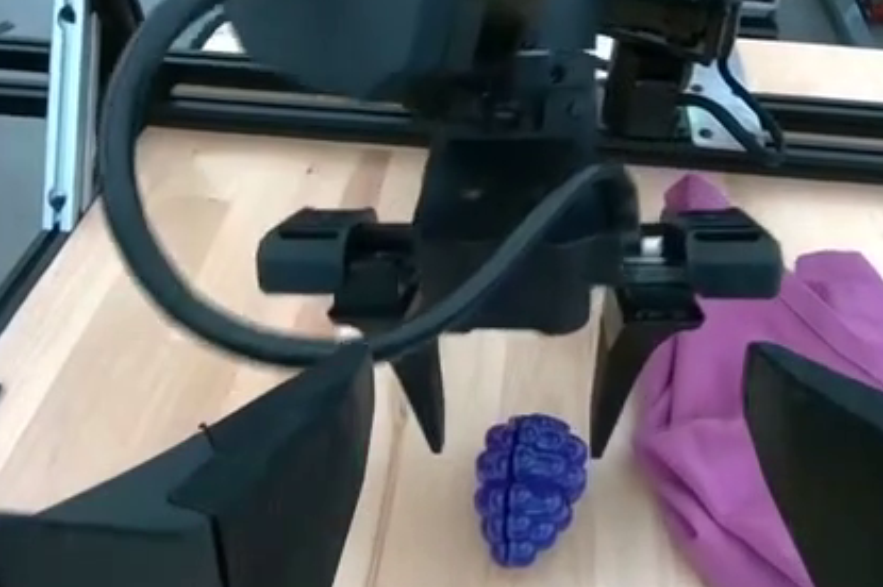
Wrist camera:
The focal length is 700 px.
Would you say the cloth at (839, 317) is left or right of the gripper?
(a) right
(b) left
a

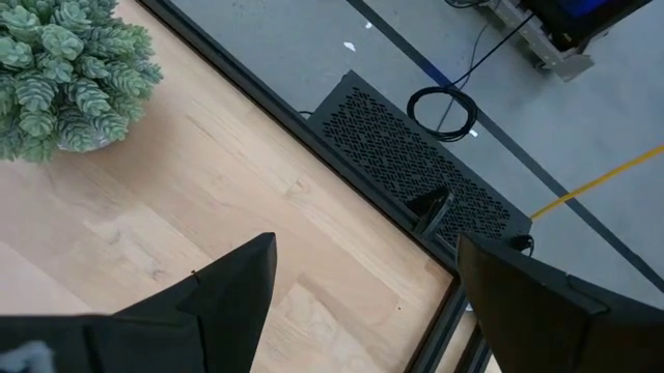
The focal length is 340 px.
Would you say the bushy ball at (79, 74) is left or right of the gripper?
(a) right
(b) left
b

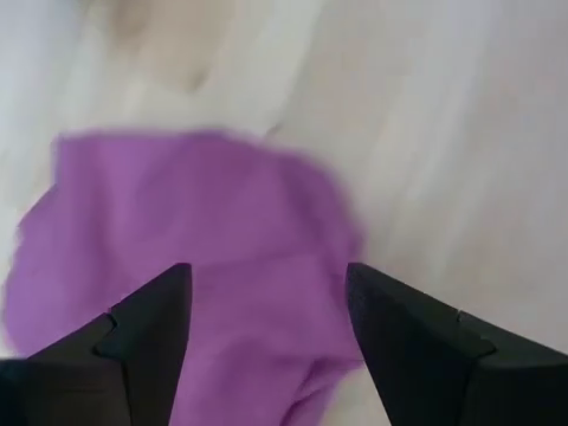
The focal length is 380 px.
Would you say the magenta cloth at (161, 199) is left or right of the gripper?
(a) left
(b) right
a

